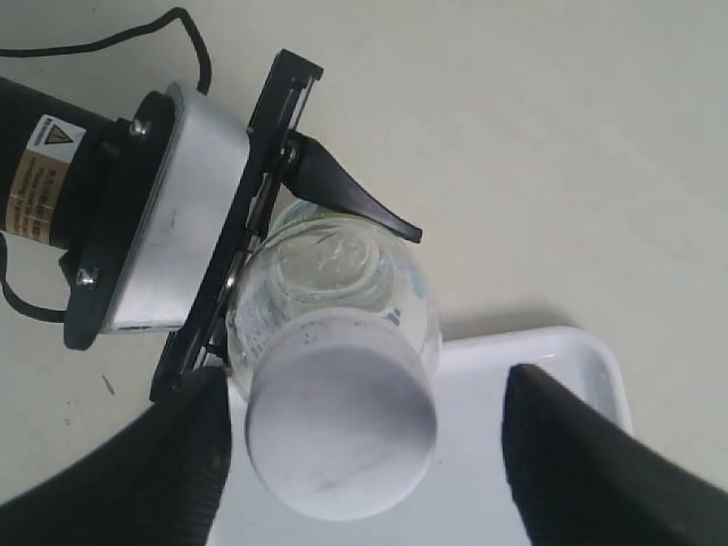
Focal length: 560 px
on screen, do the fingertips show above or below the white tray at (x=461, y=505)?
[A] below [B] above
[B]
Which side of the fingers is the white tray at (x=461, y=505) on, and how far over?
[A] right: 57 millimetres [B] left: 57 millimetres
[A]
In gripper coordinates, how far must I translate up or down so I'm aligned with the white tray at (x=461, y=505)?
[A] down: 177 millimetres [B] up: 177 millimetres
[A]
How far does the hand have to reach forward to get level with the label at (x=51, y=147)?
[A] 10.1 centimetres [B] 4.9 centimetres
[A]
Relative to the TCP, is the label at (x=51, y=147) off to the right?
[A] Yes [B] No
[B]
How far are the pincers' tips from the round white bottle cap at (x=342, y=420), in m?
0.011 metres
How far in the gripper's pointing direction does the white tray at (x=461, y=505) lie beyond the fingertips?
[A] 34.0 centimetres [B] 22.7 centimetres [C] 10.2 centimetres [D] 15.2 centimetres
[D]
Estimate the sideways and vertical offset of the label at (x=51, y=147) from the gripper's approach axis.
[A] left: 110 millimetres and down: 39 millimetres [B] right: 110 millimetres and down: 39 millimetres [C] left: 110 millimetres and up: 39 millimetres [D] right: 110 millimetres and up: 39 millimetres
[C]
